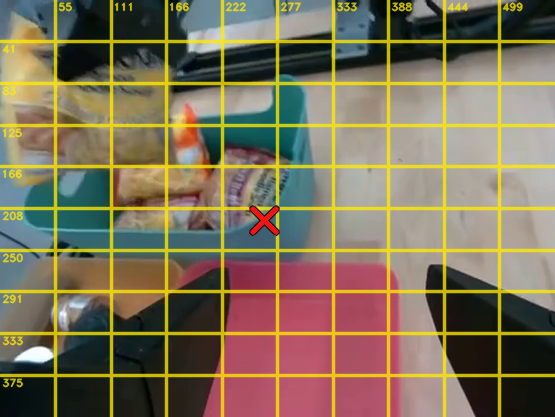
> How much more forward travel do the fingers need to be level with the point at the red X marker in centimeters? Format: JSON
{"value_cm": 16.6}
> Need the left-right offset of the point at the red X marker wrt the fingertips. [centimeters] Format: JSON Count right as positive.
{"right_cm": -3.1}
